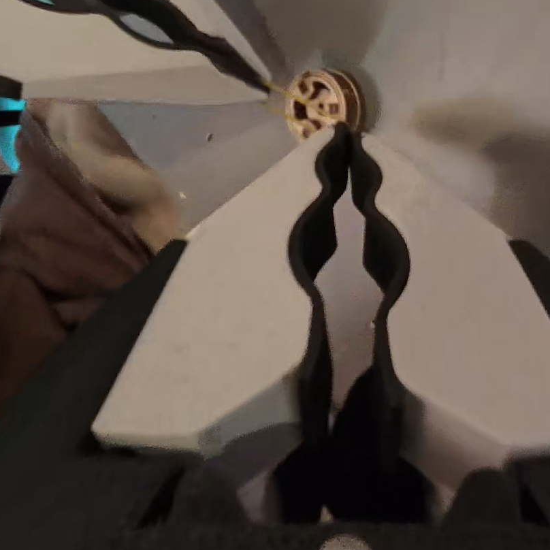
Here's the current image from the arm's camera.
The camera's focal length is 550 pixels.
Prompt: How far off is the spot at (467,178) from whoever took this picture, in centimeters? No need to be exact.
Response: Roughly 15 centimeters from the viewpoint.

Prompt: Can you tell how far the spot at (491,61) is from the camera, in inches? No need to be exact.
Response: 5 inches or so.

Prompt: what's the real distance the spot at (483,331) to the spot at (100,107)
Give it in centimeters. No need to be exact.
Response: Around 25 centimeters, point to point.

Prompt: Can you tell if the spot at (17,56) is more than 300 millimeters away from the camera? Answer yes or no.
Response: No

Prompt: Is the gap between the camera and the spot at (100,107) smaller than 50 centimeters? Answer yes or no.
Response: Yes

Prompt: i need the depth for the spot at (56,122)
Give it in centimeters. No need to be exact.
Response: Roughly 35 centimeters.

